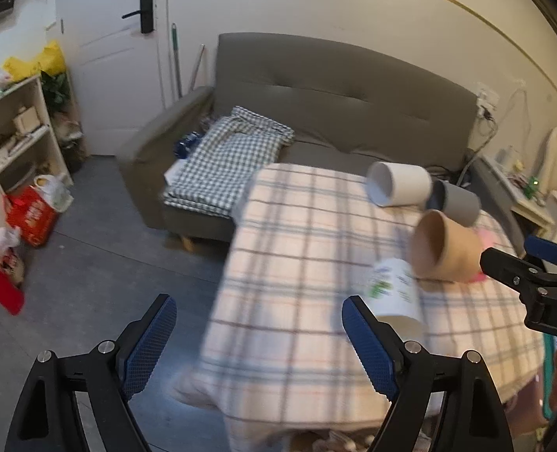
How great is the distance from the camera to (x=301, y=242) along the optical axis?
0.998 feet

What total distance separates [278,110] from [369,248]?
793mm

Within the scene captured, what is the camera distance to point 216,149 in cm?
75.2

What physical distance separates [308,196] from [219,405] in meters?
0.307

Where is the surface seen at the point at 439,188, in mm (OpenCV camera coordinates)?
(291, -70, 361)

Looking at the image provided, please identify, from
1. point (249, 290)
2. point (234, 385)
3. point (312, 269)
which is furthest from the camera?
point (312, 269)

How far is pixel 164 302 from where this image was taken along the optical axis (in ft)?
0.307

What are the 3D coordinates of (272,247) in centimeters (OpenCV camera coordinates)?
(-0.8, 2.7, 29.3)

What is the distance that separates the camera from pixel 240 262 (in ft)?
0.895

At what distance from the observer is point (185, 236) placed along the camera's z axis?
835 millimetres

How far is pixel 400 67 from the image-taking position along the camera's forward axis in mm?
712

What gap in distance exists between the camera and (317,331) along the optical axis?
22.3cm

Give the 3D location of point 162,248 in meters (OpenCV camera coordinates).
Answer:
(-0.469, 0.091, 0.895)

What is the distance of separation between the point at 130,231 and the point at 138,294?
33.8 cm

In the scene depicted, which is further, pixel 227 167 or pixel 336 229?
pixel 227 167

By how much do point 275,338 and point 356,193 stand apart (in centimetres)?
28.1

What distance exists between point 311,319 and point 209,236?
591mm

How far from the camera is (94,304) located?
0.672 meters

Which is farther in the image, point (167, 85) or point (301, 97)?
point (167, 85)

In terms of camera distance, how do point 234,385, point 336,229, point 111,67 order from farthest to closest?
point 111,67
point 336,229
point 234,385

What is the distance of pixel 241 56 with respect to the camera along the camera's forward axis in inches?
31.65

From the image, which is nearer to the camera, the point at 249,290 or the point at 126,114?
the point at 249,290

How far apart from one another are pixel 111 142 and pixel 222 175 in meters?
1.219
